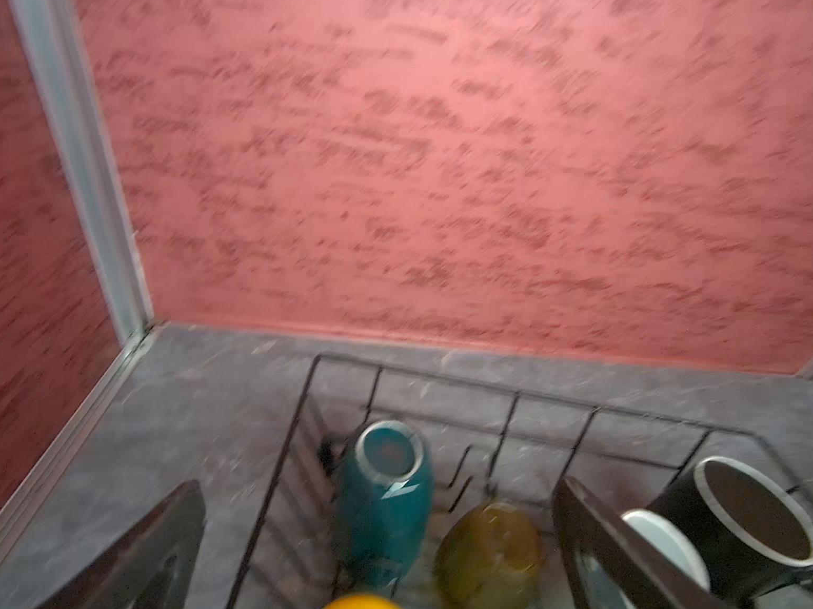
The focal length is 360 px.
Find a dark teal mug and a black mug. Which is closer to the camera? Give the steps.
Dark teal mug: pixel (379, 471), depth: about 24.6 cm
Black mug: pixel (752, 532), depth: about 28.2 cm
Compare the depths: 24.6 < 28.2
Closer: dark teal mug
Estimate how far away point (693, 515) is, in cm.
29.1
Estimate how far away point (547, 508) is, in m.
0.387
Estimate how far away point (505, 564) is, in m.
0.246
